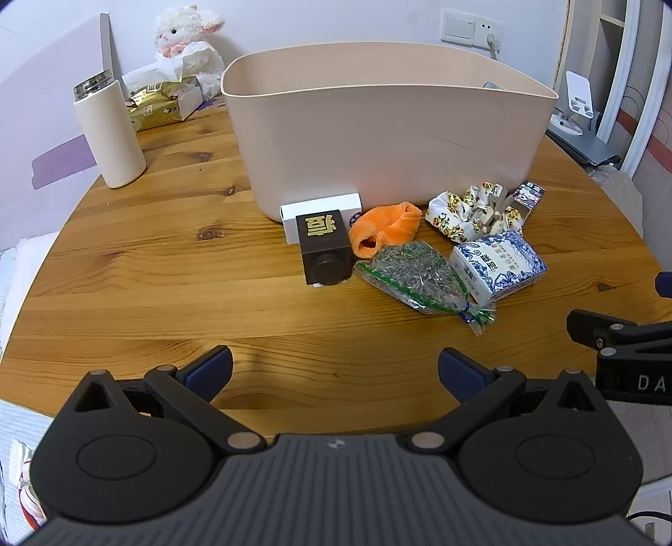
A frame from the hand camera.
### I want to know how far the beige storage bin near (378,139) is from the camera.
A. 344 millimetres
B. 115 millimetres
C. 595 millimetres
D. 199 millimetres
D

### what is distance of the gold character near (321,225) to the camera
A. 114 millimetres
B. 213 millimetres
B

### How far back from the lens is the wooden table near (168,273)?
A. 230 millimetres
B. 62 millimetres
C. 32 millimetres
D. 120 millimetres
A

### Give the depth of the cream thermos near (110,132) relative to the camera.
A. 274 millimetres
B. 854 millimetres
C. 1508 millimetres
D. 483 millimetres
A

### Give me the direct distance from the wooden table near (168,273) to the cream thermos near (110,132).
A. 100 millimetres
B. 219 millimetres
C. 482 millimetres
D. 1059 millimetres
B

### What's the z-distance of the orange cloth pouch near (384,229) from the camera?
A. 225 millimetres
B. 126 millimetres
A

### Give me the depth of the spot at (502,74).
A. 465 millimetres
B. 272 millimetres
B

